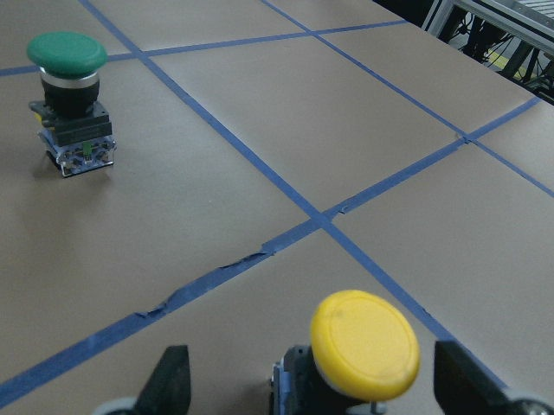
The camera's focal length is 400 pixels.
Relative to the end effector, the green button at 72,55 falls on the left.
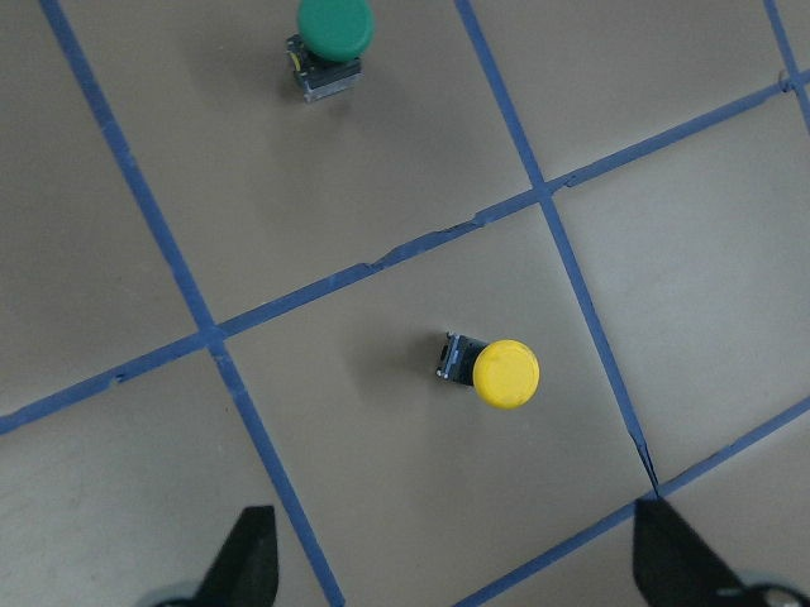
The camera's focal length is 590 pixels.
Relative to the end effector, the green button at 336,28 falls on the left.
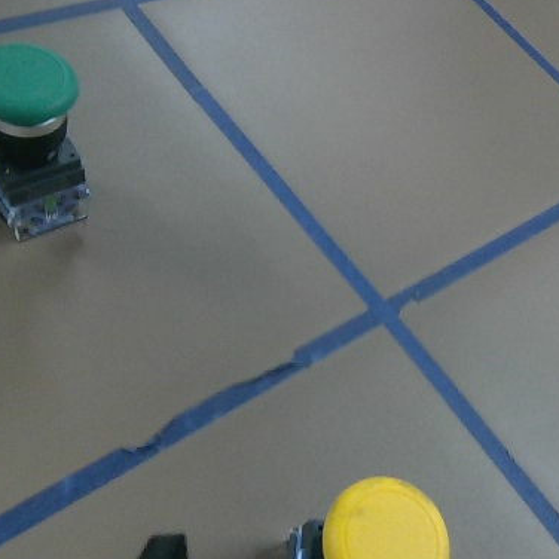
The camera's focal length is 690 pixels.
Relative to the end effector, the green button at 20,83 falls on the left.
